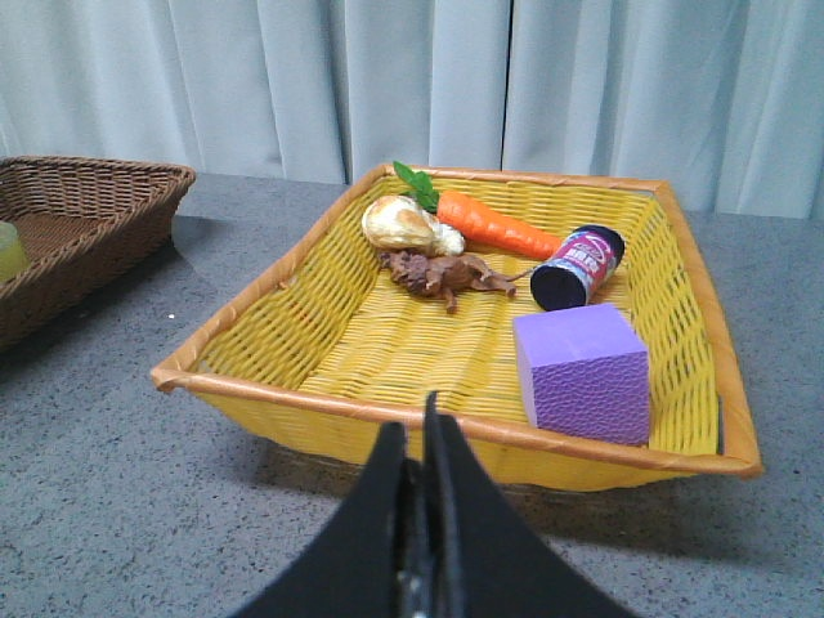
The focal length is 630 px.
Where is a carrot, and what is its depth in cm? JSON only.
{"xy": [456, 209], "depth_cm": 58.7}
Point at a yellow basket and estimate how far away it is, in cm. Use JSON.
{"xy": [325, 353], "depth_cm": 45.3}
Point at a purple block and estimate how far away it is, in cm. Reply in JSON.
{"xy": [582, 357], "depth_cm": 32.8}
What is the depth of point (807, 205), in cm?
68.5
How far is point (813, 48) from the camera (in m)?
0.606
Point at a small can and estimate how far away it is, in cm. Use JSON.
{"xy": [564, 282], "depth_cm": 48.6}
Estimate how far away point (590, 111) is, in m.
0.692
